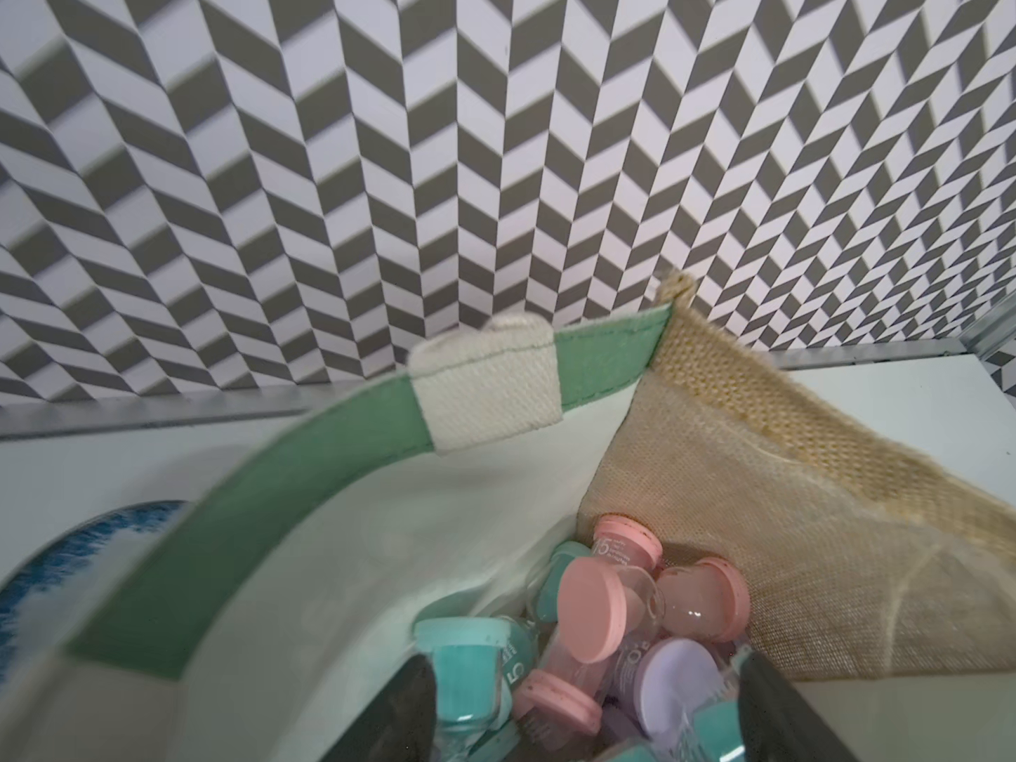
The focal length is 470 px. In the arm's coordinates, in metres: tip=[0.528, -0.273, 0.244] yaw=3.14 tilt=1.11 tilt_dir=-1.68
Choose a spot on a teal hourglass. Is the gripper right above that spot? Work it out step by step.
Teal hourglass: pixel (469, 671)
Spot straight below the gripper: (485, 708)
Error right in the image ≈ -0.009 m
Error up in the image ≈ 0.012 m
Image right, in the arm's axes = (cos(yaw), sin(yaw)) = (cos(3.14), sin(3.14)) = (-1.000, 0.002)
Image up, in the arm's axes = (-sin(yaw), cos(yaw)) = (-0.002, -1.000)
Move = error right · image right + error up · image up = -0.009 · (-1.000, 0.002) + 0.012 · (-0.002, -1.000) = (0.009, -0.012) m
New position = tip + move = (0.528, -0.273) + (0.009, -0.012) = (0.537, -0.285) m
Length of the move = √(0.009² + (-0.012)²) = 0.015 m
Lined up (within 0.02 m)? 0.015 < 0.02, so yes
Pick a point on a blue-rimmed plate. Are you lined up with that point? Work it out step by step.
Blue-rimmed plate: pixel (35, 590)
Spot straight below the gripper: (485, 708)
Error right in the image ≈ -0.227 m
Error up in the image ≈ 0.049 m
Image right, in the arm's axes = (cos(yaw), sin(yaw)) = (cos(3.14), sin(3.14)) = (-1.000, 0.002)
Image up, in the arm's axes = (-sin(yaw), cos(yaw)) = (-0.002, -1.000)
Move = error right · image right + error up · image up = -0.227 · (-1.000, 0.002) + 0.049 · (-0.002, -1.000) = (0.227, -0.049) m
New position = tip + move = (0.528, -0.273) + (0.227, -0.049) = (0.755, -0.322) m
Length of the move = √(0.227² + (-0.049)²) = 0.232 m
Lined up (within 0.02 m)? 0.232 ≥ 0.02, so no
